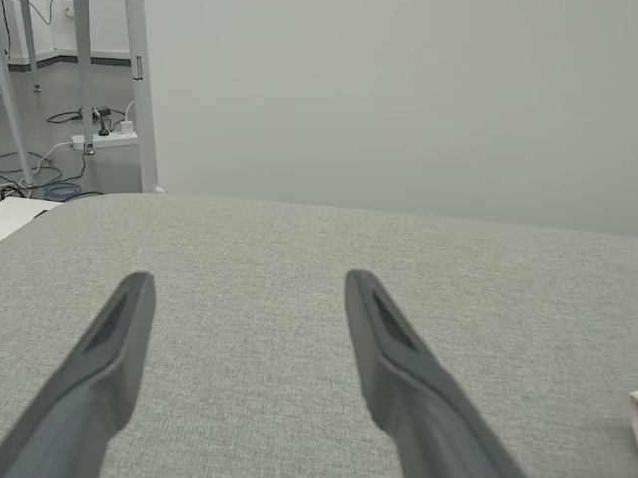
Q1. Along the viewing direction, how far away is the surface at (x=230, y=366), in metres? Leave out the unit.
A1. 0.289

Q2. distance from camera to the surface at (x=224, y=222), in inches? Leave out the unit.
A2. 18.2

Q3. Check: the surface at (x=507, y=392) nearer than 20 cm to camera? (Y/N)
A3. N

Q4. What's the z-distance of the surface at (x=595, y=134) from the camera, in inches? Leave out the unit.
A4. 27.2

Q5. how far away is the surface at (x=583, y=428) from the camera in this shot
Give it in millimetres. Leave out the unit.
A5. 280

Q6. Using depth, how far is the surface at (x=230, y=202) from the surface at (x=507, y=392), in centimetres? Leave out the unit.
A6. 32.9

